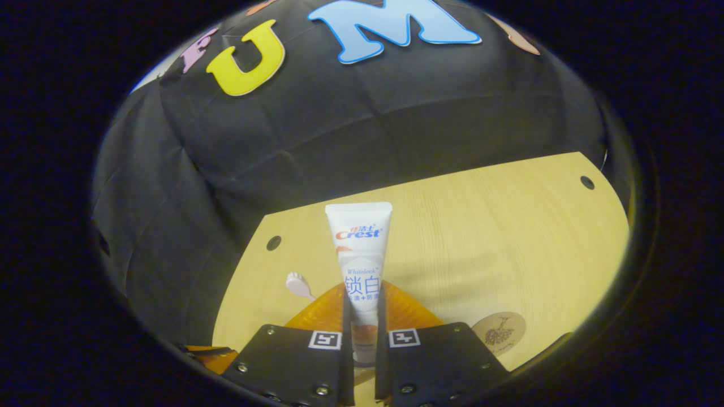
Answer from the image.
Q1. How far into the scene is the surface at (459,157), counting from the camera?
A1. 44 centimeters

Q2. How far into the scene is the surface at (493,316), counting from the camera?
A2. 15 centimeters

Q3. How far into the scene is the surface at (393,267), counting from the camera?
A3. 28 centimeters

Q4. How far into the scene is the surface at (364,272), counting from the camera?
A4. 11 centimeters

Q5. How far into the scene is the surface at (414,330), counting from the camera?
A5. 7 centimeters

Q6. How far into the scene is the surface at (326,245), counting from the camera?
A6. 39 centimeters

